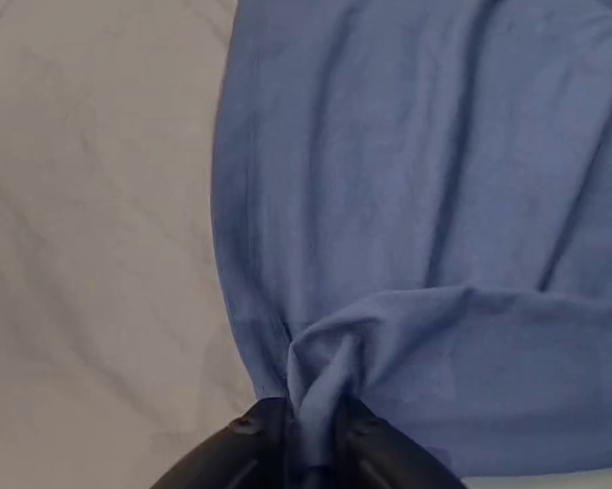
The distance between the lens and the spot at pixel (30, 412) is 12.3 cm.
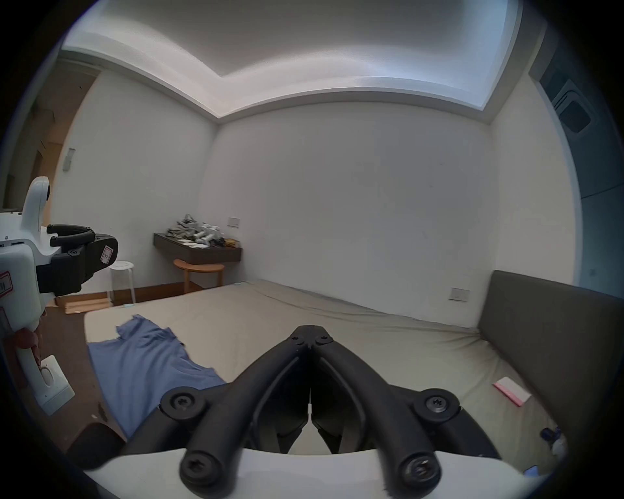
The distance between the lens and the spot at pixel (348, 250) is 143.4 cm.
